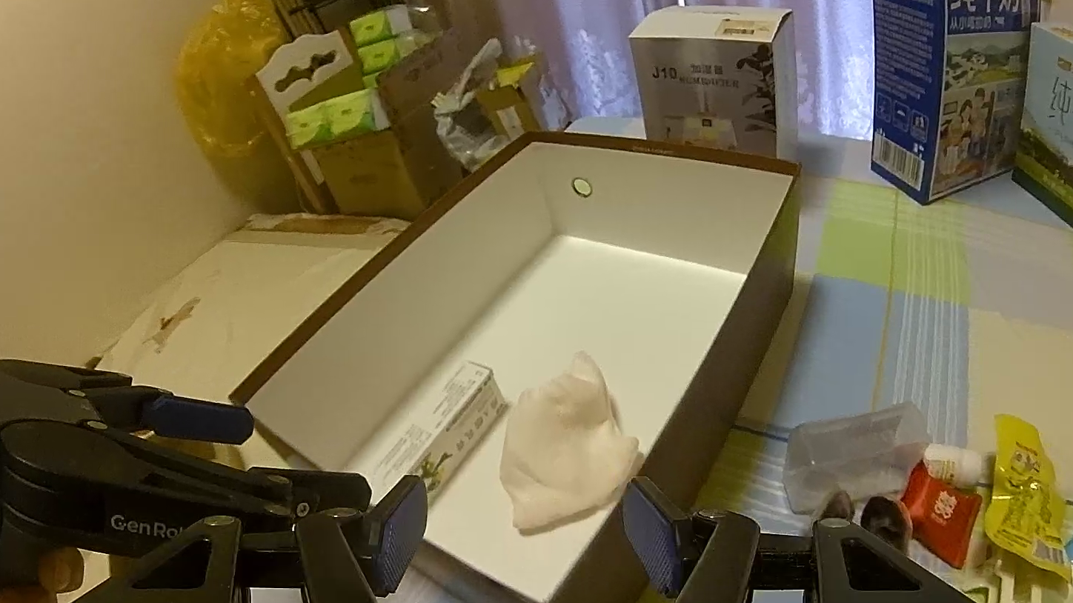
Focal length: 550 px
to get centred horizontally in the frame, the red packet needs to go left.
the long white carton near [445, 436] is the destination; in depth from the camera, the red packet goes farther
The horizontal direction the red packet must move in the image to reach the long white carton near [445, 436] is left.
Since the crumpled white cloth near [564, 458] won't move, the red packet must go to the left in the image to meet it.
